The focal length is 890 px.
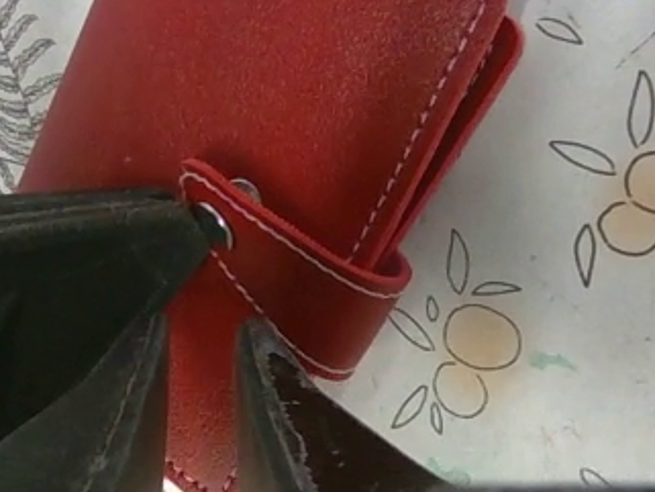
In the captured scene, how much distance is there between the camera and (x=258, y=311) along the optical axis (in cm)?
15.1

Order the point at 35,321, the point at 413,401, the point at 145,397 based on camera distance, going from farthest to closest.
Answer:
the point at 413,401 > the point at 35,321 > the point at 145,397

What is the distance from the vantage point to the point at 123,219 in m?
0.140

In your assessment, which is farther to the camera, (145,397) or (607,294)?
(607,294)

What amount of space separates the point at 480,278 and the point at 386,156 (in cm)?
2.8

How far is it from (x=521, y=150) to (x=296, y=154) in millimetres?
36

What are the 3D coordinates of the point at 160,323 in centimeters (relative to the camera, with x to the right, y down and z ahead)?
(-2.8, 1.3, 14.3)

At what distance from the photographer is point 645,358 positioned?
5.58 inches

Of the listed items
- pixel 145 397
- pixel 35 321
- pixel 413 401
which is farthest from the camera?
pixel 413 401

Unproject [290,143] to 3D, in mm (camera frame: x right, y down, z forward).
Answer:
(-6, -17, 147)

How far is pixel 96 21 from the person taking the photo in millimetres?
162

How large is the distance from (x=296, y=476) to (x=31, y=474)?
0.080 ft

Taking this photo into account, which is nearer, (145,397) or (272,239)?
(145,397)

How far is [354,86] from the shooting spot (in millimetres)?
141

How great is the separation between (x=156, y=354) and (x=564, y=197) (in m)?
0.068

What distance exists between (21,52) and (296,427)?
0.440ft

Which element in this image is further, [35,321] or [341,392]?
[341,392]

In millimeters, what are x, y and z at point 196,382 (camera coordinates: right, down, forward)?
(-24, 25, 160)

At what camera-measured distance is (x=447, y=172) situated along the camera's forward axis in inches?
5.98

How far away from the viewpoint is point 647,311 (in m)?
0.141

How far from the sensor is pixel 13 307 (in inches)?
5.13

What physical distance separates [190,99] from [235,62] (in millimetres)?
11

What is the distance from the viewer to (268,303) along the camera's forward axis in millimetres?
150
